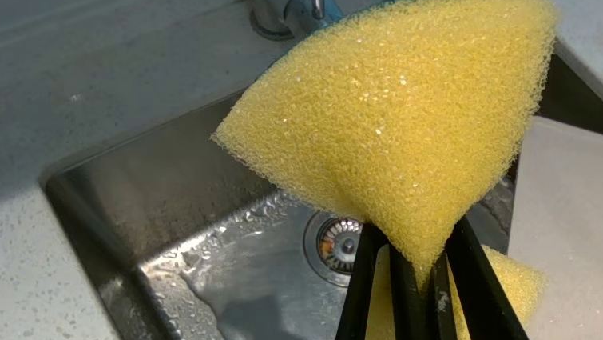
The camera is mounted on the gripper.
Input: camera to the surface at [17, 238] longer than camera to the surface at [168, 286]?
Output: no
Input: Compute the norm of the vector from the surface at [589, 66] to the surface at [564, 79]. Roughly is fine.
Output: 26 millimetres
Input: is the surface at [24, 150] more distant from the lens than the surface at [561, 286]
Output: yes
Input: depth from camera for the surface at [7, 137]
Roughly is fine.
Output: 450 millimetres
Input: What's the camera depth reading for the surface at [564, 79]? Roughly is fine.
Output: 480 millimetres
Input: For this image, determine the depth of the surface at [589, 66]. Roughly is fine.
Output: 461 millimetres
